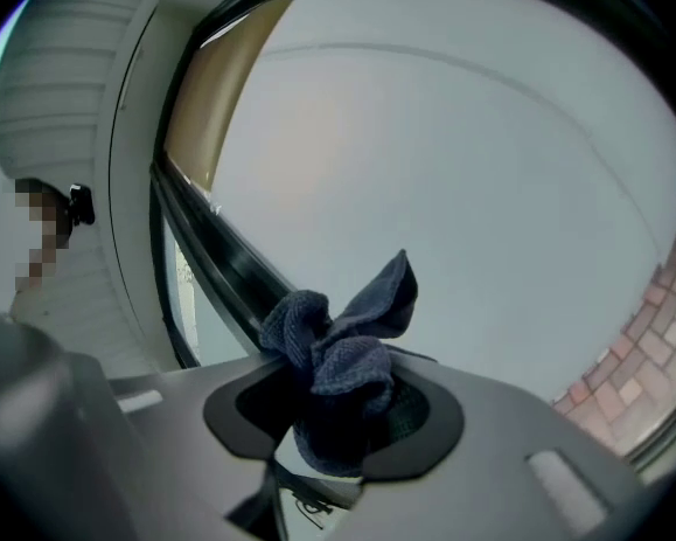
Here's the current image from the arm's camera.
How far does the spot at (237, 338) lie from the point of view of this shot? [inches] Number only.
14.1
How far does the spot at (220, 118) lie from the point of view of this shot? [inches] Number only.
12.6
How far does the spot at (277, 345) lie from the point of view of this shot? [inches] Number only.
3.4
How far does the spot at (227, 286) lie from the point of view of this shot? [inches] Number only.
13.9
